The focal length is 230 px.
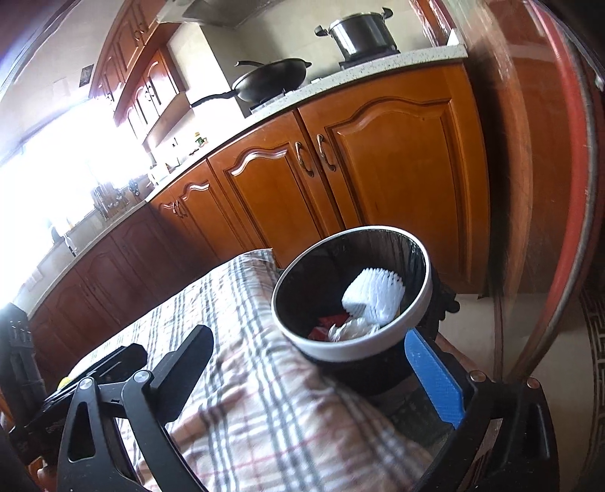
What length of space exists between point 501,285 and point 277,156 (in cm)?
84.9

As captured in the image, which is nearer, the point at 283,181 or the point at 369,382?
the point at 369,382

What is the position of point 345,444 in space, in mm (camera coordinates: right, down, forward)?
(30, 146, 141)

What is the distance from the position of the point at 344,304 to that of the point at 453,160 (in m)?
0.454

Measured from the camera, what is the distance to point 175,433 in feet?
0.588

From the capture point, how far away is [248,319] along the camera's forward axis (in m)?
0.305

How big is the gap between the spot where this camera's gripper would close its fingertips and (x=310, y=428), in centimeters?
11.0

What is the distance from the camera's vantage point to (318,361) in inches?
9.17

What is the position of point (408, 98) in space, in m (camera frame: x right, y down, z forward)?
(0.232, -0.370, 0.401)

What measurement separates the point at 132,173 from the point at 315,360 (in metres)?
2.246

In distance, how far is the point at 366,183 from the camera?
611mm

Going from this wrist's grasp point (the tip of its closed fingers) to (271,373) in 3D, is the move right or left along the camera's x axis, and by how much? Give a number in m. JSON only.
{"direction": "left", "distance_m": 0.039}

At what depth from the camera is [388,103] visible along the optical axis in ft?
1.425

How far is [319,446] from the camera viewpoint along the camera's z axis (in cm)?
14.4

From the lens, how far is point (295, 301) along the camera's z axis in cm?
33.1

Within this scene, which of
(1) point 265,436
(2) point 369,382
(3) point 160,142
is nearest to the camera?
(1) point 265,436

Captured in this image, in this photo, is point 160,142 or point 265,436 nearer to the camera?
point 265,436

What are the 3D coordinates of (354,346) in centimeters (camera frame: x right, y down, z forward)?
(4.3, 8.0, 20.1)

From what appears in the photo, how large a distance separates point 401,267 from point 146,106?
188.2 cm

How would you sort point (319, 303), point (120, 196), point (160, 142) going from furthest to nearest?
point (160, 142)
point (120, 196)
point (319, 303)

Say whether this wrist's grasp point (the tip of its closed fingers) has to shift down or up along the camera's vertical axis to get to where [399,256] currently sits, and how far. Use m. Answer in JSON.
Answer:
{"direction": "up", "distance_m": 0.041}

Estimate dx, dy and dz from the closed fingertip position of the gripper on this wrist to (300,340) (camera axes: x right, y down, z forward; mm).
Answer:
(-8, 45, 98)

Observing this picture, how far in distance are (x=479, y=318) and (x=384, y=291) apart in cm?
63.6

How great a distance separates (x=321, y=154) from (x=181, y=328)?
54.1 cm

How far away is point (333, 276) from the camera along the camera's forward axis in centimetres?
38.3

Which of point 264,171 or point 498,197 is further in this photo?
point 264,171

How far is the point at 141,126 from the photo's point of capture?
49.44 inches
